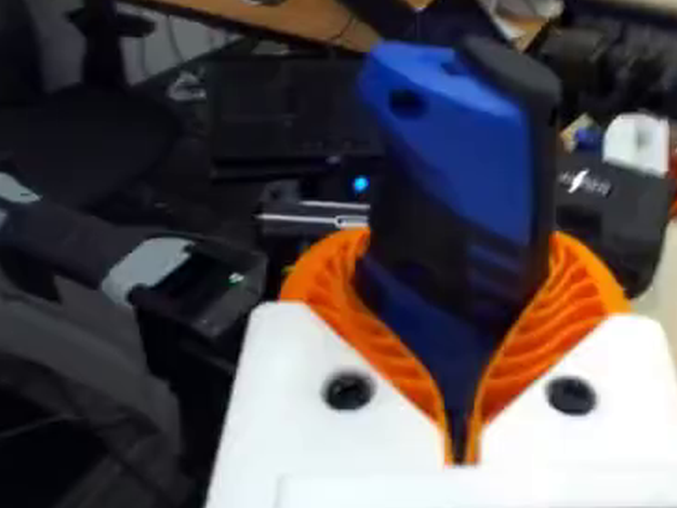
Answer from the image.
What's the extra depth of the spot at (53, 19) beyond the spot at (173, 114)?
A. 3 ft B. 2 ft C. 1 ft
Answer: B.
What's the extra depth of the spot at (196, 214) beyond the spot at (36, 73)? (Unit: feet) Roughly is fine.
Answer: 1 ft.
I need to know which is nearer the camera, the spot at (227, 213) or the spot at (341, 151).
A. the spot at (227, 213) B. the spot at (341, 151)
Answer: B.
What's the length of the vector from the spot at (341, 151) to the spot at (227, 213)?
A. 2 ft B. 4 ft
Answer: B.
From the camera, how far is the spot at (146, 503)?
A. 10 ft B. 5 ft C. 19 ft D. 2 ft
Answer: B.
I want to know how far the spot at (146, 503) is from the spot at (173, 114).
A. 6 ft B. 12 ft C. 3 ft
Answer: C.
